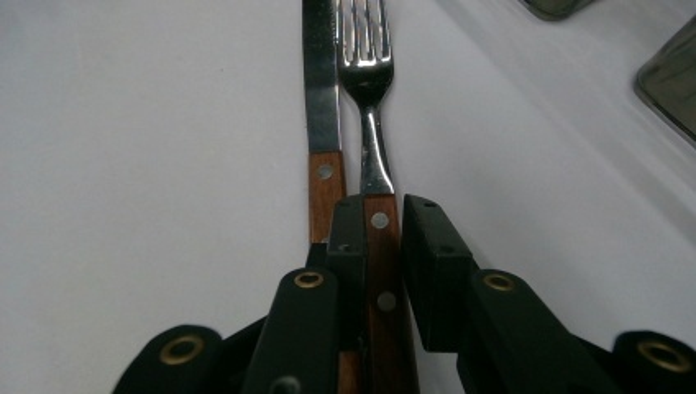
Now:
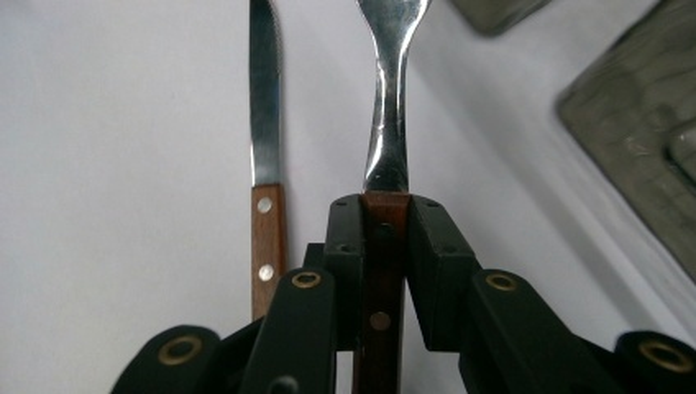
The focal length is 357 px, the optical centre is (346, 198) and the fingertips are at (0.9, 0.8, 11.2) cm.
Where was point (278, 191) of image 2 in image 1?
[339, 158]
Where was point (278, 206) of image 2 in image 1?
[340, 173]
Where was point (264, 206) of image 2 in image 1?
[323, 174]
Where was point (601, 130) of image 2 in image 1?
[692, 105]
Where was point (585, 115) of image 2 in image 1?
[672, 90]
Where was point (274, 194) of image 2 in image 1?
[336, 161]
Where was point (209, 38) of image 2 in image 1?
[262, 17]
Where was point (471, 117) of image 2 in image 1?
[546, 93]
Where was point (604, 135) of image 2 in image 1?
[695, 110]
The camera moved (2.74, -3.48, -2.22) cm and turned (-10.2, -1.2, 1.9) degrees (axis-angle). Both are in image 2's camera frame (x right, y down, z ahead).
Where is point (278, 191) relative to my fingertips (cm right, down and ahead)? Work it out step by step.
In image 1: (339, 158)
Lens distortion: small
Corrected for the turn = (339, 158) rotated by (10.2, 1.2, -1.9) degrees = (344, 92)
Disparity in y = 92 - 191 = -99 px
Pixels from centre = 92 - 198 = -106 px
Depth = (focal length · move down - pixels from centre · move ahead) / disparity = (357 · (-3.48) - (-106) · (-2.22)) / (-99) = (-1242.36 - 235.32) / (-99) = -1477.68 / (-99) = 14.9 cm
Right of the camera = (x - centre x) · depth / focal length = (278 - 346) · 14.9 / 357 = -2.8 cm
Down from the camera = (y - centre y) · depth / focal length = (191 - 198) · 14.9 / 357 = -0.3 cm
Offset = (right, down, depth) - fingertips = (-2.8, -0.3, 14.9) - (0.9, 0.8, 11.2) = (-3.7, -1.1, 3.7) cm
Between the fingers? no
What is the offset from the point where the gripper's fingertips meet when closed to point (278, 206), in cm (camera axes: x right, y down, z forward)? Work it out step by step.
In image 1: (340, 173)
Lens distortion: small
Corrected for the turn = (340, 173) rotated by (10.2, 1.2, -1.9) degrees = (346, 108)
Disparity in y = 108 - 206 = -98 px
Pixels from centre = 108 - 198 = -90 px
Depth = (focal length · move down - pixels from centre · move ahead) / disparity = (357 · (-3.48) - (-90) · (-2.22)) / (-98) = (-1242.36 - 199.8) / (-98) = -1442.16 / (-98) = 14.7 cm
Right of the camera = (x - centre x) · depth / focal length = (278 - 346) · 14.7 / 357 = -2.8 cm
Down from the camera = (y - centre y) · depth / focal length = (206 - 198) · 14.7 / 357 = 0.3 cm
Offset = (right, down, depth) - fingertips = (-2.8, 0.3, 14.7) - (0.9, 0.8, 11.2) = (-3.7, -0.5, 3.5) cm
Between the fingers? no
